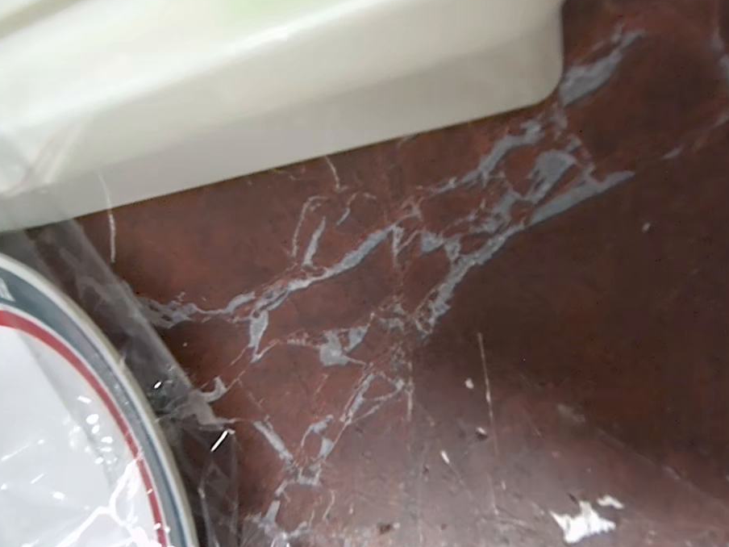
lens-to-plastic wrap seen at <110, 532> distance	17.4 cm
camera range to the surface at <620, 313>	11.6 cm
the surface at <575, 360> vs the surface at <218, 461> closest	The surface at <575, 360>
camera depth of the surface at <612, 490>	11.9 cm
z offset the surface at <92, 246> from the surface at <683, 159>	6.5 cm
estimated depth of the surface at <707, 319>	10.9 cm
